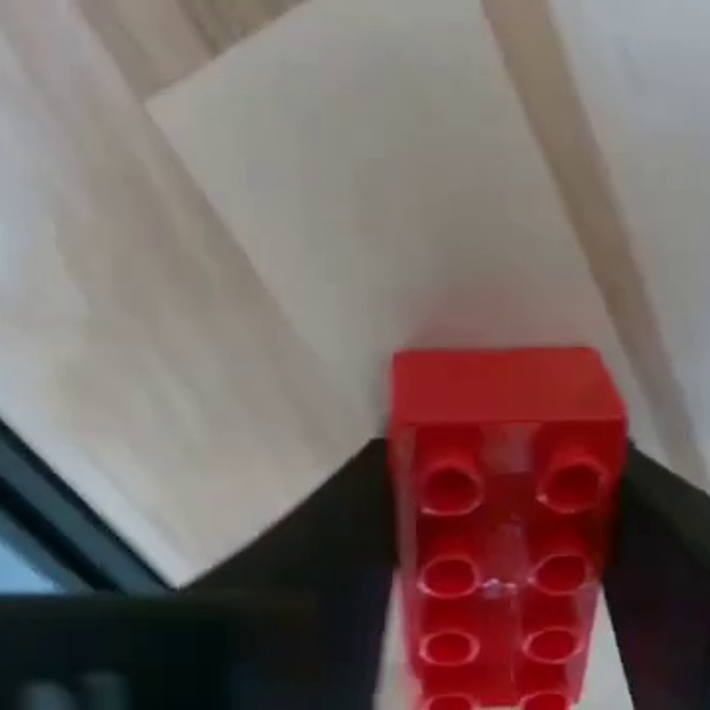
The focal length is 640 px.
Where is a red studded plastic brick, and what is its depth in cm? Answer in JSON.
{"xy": [505, 434], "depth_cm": 8.3}
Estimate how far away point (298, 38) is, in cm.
7.5
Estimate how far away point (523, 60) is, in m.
0.075
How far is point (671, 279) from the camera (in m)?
0.091
